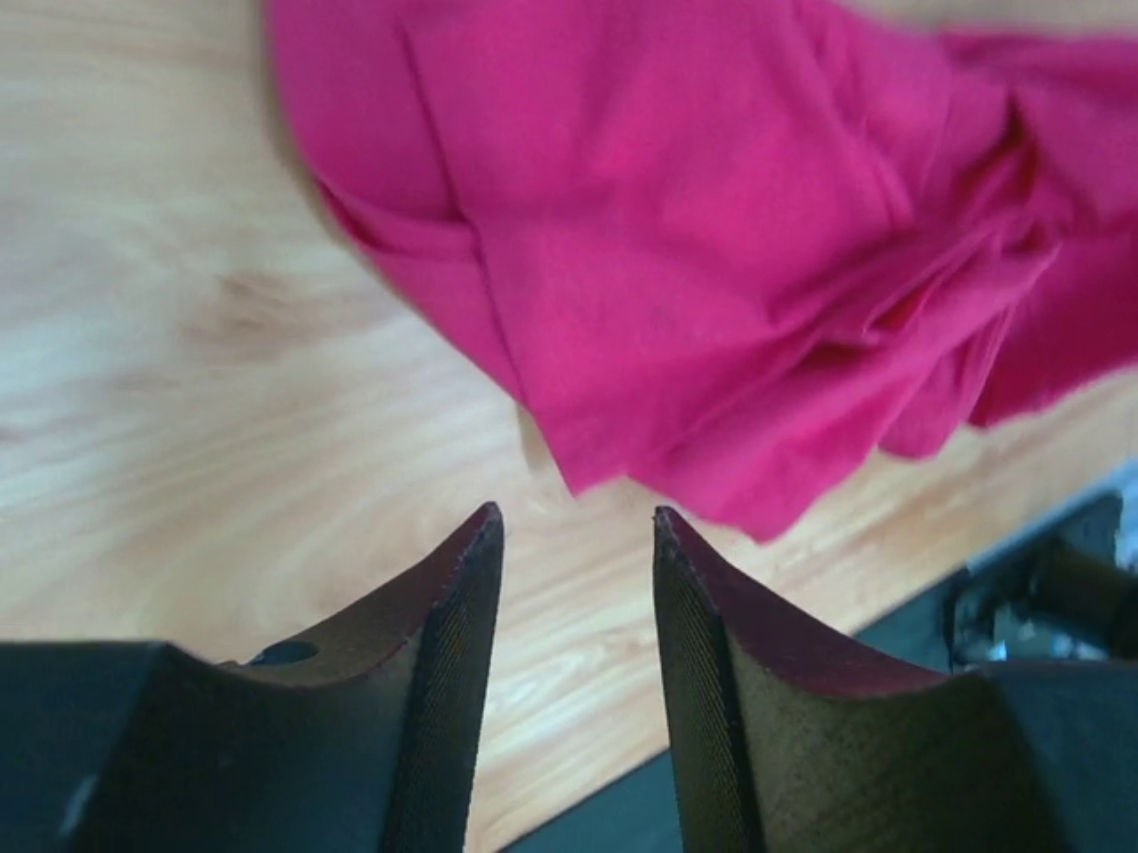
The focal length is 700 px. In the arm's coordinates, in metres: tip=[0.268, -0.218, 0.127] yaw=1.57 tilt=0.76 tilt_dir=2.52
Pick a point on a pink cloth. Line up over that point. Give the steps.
Pink cloth: pixel (756, 240)
Where the gripper would land: (415, 407)
Gap right in the picture ≈ 0.118 m
Gap up in the picture ≈ 0.059 m
Picture right, in the arm's axes = (cos(yaw), sin(yaw)) = (cos(1.57), sin(1.57)) = (0.001, 1.000)
Picture up, in the arm's axes = (-sin(yaw), cos(yaw)) = (-1.000, 0.001)
Move = gap right * picture right + gap up * picture up = 0.118 * (0.001, 1.000) + 0.059 * (-1.000, 0.001) = (-0.059, 0.118) m
Target = tip + move = (0.268, -0.218) + (-0.059, 0.118) = (0.209, -0.100) m
Distance to move = sqrt((-0.059)^2 + 0.118^2) = 0.132 m
Lined up already (within 0.02 m)? 0.132 >= 0.02, so no
